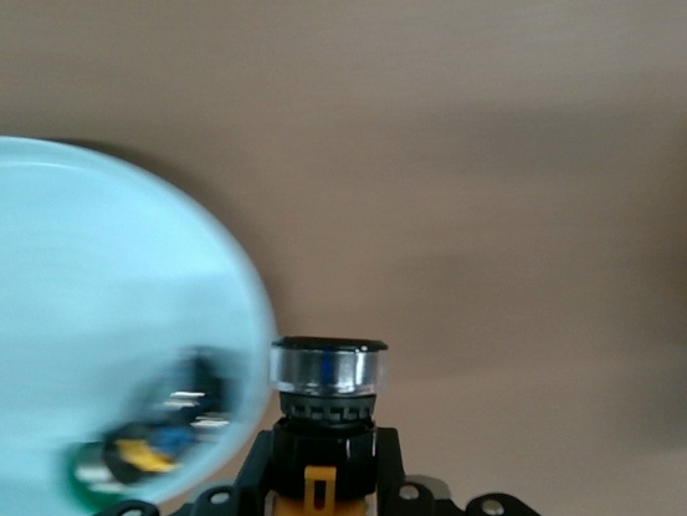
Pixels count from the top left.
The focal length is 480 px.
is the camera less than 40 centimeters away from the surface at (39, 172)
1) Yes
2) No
1) Yes
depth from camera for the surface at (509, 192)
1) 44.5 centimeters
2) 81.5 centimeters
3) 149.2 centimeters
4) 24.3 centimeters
4) 24.3 centimeters
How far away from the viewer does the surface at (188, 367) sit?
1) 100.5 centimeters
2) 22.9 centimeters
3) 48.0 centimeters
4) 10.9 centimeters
2) 22.9 centimeters
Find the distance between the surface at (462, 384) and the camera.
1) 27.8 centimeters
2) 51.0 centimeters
1) 27.8 centimeters
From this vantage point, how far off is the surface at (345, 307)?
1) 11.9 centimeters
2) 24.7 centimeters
2) 24.7 centimeters
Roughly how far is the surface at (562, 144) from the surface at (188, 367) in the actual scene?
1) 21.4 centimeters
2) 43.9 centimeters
1) 21.4 centimeters
